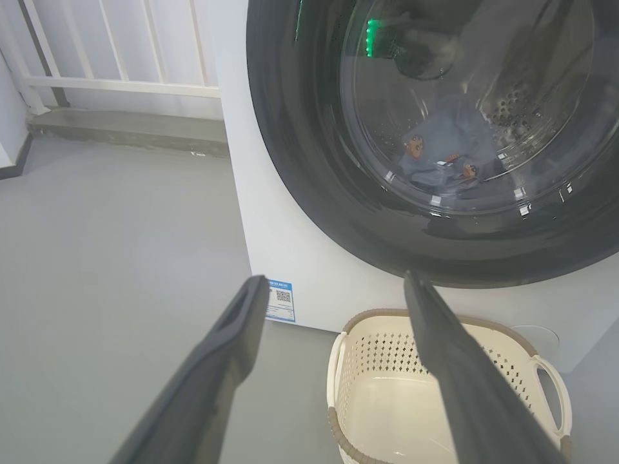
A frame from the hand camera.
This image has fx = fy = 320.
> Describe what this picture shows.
Two dark gripper fingers point towards a white front-loading washing machine with blue fabric inside and a cream laundry basket on the grey floor in front of it.
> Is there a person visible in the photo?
No, nobody is visible.
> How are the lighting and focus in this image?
The scene is evenly lit and mostly clear, though the gripper fingers close to the camera are blurry.
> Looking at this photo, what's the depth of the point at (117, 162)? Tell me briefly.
It's roughly 1405 mm from the lens.
